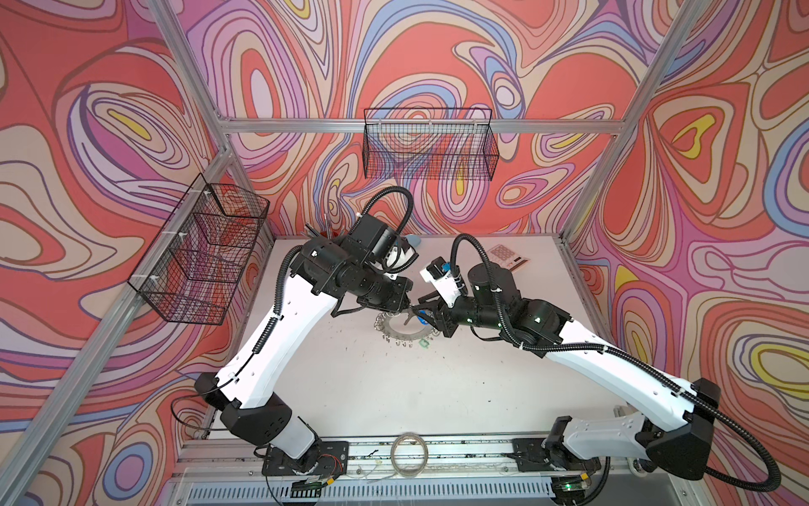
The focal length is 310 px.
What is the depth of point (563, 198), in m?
1.169
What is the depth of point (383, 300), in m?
0.555
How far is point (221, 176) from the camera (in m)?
0.895
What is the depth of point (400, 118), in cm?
94.0
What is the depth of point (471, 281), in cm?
51.6
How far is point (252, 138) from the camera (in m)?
0.968
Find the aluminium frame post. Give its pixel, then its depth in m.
(247, 184), 1.058 m
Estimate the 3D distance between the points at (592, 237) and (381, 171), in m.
0.797
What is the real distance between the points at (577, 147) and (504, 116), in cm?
27.8
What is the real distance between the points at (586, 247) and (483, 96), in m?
0.669
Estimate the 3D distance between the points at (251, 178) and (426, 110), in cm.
63.5
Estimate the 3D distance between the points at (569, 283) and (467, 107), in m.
0.695
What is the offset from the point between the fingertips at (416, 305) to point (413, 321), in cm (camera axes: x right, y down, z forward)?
-0.7, 3.6, 0.4
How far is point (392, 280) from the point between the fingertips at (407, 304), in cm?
10.2
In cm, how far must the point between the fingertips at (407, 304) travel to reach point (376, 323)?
10.4
